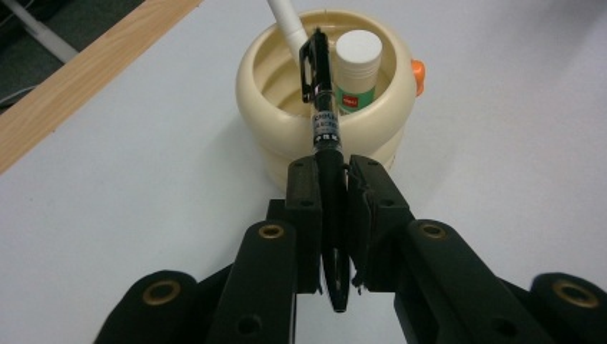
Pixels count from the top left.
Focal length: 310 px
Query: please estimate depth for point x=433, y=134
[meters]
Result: ~0.255 m.
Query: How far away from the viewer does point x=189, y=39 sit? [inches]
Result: ~13.0 in.
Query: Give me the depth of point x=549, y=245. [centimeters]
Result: ~21.1 cm.
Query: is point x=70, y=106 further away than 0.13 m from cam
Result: Yes.
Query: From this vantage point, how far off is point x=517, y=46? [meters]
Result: ~0.286 m.
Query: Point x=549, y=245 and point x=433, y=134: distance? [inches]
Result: ~4.4 in.
